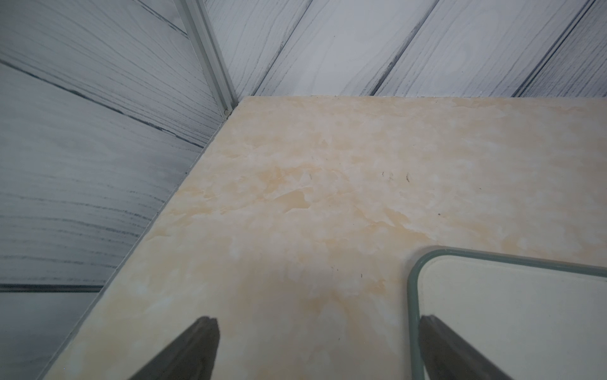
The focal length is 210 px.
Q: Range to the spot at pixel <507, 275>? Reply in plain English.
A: 16.8cm from the camera.
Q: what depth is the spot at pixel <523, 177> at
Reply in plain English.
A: Approximately 22.9cm.
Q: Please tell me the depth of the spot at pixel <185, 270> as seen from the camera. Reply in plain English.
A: Close to 19.3cm.
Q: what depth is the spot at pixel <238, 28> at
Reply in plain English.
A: Roughly 34.7cm from the viewpoint.
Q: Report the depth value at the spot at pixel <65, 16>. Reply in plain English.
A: Approximately 22.0cm.
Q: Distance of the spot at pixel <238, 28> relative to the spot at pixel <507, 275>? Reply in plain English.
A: ~45.3cm
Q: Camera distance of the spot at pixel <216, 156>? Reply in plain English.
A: I'd say 29.0cm.
